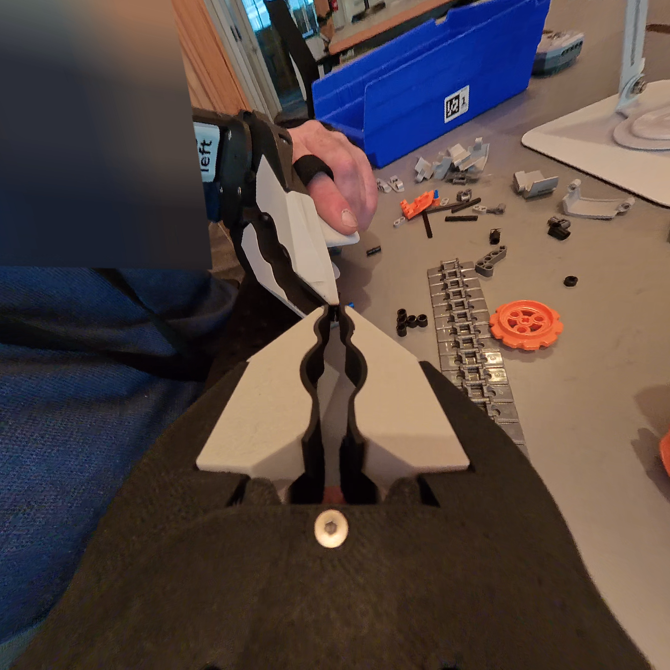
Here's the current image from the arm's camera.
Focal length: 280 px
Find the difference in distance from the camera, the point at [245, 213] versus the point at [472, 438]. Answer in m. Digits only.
0.128
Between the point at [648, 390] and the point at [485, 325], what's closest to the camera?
point at [648, 390]
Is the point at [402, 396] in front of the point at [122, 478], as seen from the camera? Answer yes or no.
Yes.
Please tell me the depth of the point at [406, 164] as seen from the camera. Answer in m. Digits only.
0.413
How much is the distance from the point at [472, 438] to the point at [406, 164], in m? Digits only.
0.446
